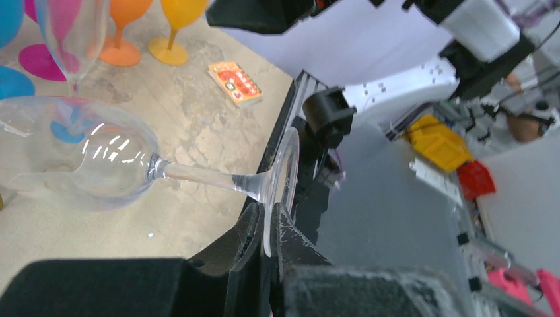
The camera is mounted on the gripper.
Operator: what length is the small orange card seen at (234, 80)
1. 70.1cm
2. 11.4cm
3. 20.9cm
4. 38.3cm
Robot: 2
